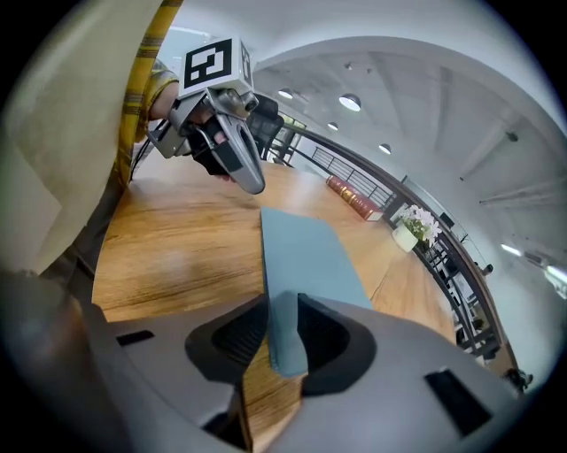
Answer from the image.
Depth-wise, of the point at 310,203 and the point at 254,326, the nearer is the point at 254,326.
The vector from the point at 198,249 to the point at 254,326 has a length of 0.10 meters.
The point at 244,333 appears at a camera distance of 0.07 meters.
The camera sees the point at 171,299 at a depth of 0.09 meters.
